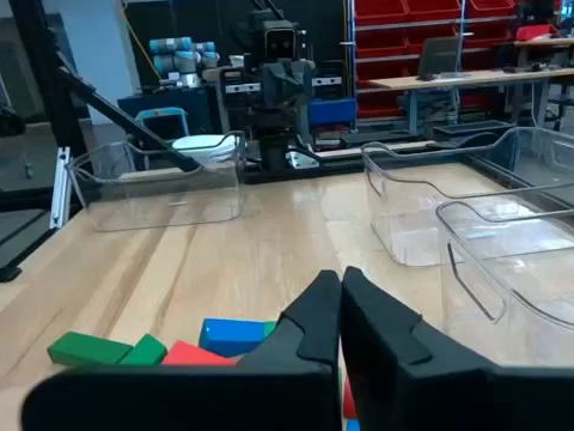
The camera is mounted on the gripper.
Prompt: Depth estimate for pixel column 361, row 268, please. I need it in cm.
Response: 43.5 centimetres.

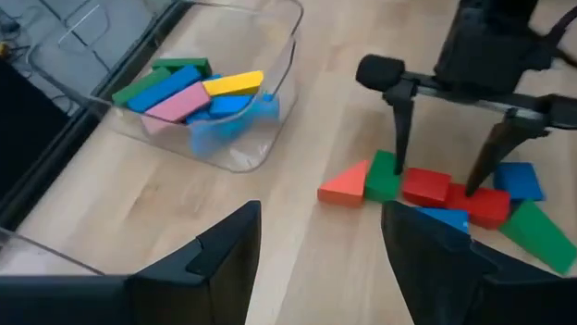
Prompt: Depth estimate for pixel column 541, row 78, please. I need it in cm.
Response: 35.3 centimetres.

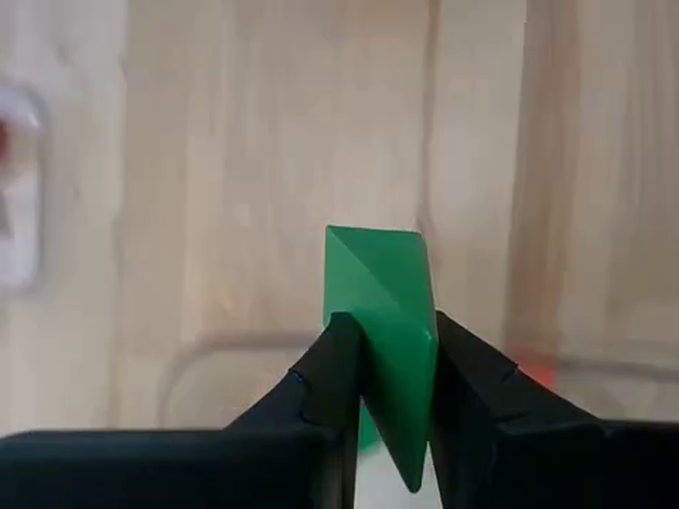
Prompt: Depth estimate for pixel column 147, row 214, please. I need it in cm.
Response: 28.9 centimetres.

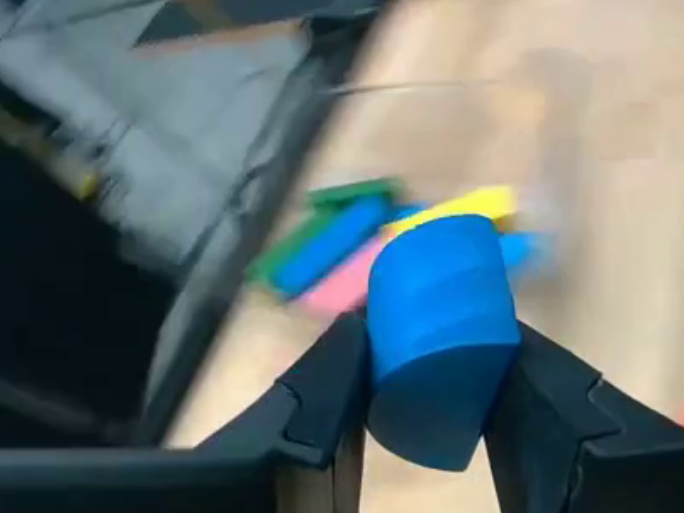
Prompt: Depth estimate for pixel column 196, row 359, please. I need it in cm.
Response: 41.8 centimetres.

